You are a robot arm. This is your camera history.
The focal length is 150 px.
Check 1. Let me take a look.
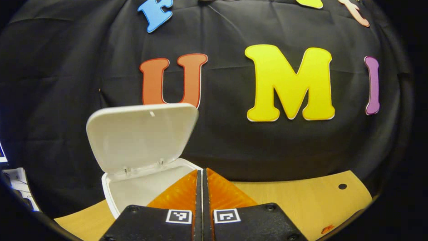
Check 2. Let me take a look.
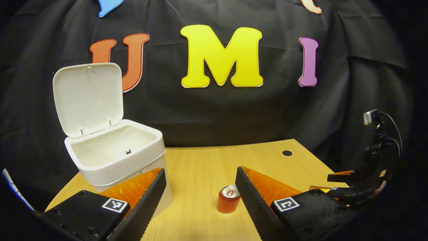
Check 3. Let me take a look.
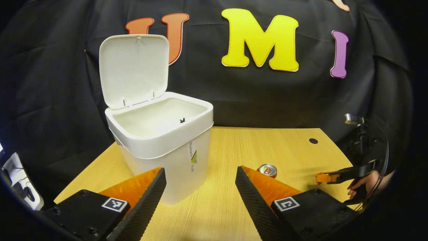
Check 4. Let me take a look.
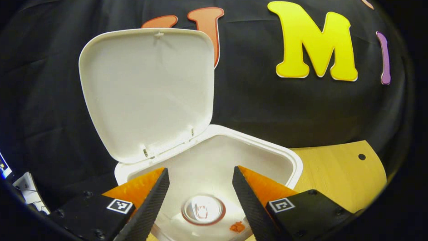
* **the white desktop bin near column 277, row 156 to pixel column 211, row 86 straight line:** 16.4 cm
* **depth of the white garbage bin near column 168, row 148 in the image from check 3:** 22.0 cm
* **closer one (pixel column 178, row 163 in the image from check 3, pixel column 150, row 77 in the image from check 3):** pixel column 178, row 163 in the image from check 3
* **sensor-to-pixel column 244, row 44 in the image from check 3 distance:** 49.6 cm
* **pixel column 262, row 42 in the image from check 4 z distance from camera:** 35.8 cm
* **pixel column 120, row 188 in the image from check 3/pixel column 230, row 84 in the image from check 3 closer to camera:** pixel column 120, row 188 in the image from check 3
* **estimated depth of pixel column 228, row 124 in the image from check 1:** 50.1 cm
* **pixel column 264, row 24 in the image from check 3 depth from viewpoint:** 44.7 cm
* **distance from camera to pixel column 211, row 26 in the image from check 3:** 46.7 cm
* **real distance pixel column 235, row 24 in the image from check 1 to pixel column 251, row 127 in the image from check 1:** 44.9 cm
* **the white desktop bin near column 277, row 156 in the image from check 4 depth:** 18.6 cm
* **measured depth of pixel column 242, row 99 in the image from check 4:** 45.1 cm
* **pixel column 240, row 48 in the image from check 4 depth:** 38.1 cm
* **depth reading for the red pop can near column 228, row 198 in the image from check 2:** 30.4 cm
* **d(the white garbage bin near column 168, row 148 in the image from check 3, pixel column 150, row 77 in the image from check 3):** 22.5 cm
